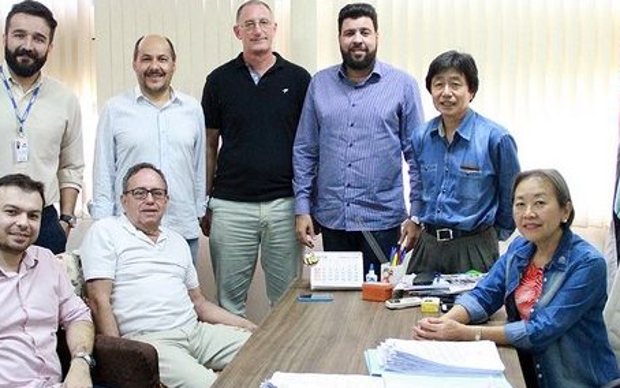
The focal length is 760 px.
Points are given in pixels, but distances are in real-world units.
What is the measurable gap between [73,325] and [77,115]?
3.61ft

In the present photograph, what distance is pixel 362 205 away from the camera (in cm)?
322

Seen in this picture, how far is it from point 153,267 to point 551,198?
137 cm

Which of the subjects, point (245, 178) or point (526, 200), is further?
point (245, 178)

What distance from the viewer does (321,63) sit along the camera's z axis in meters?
4.18

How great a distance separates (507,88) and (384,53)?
67 cm

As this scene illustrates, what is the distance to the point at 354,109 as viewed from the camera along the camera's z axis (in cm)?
319

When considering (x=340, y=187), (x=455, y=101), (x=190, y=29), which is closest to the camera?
(x=455, y=101)

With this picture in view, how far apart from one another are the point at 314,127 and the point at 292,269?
66 centimetres

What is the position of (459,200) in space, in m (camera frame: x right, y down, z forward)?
(0.53, 0.02, 2.73)

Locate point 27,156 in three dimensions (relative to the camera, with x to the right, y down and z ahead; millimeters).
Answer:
(-1086, -145, 2930)

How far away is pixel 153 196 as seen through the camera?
8.82 feet

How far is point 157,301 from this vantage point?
264cm

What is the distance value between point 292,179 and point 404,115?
0.57m

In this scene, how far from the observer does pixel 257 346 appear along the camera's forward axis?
200 cm

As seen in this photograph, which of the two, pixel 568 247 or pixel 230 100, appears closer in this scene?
pixel 568 247

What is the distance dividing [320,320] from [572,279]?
714 mm

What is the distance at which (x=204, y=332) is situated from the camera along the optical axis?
270 centimetres

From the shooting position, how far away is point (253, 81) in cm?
340

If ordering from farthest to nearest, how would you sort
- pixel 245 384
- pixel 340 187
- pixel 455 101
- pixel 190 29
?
pixel 190 29, pixel 340 187, pixel 455 101, pixel 245 384

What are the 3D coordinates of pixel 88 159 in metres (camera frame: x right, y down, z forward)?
(-1.30, -0.20, 4.47)

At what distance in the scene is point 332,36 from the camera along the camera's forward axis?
164 inches
